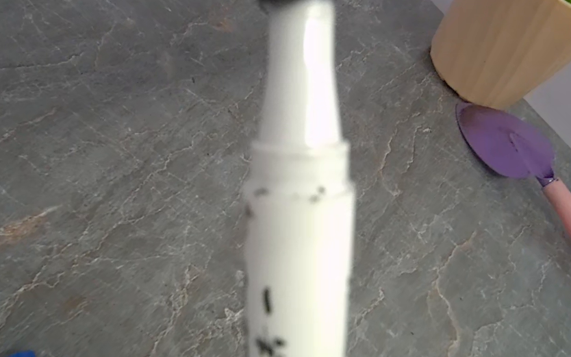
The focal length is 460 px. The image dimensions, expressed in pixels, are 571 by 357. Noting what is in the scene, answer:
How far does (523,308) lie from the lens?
35.3cm

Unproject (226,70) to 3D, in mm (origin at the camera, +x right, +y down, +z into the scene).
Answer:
(-47, -78, 376)

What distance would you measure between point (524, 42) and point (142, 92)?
1.075 feet

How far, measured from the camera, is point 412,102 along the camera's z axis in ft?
1.483

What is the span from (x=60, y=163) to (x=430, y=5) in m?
0.476

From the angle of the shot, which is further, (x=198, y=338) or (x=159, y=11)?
(x=159, y=11)

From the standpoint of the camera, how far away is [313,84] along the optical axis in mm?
52

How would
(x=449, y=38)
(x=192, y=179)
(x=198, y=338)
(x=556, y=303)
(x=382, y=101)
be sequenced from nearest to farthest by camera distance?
1. (x=198, y=338)
2. (x=192, y=179)
3. (x=556, y=303)
4. (x=382, y=101)
5. (x=449, y=38)

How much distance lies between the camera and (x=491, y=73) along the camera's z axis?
1.490 ft

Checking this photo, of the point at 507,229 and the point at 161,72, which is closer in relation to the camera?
the point at 161,72

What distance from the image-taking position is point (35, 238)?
244 millimetres

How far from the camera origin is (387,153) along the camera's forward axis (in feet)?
1.296

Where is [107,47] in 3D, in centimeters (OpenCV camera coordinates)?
(-12.9, -8.7, 34.1)

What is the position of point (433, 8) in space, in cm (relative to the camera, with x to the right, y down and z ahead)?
(18.0, -19.0, 58.6)

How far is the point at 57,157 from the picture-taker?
0.907ft

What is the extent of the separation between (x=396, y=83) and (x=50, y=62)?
302mm

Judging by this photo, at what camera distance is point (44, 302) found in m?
0.227

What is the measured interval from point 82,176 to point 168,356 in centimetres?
11.4

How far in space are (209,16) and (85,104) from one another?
0.146 meters

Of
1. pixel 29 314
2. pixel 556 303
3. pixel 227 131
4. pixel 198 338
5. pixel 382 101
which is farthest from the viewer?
pixel 382 101

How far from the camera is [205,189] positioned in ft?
0.997

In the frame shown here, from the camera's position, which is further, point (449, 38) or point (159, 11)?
point (449, 38)

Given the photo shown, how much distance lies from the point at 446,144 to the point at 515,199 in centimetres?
7.8
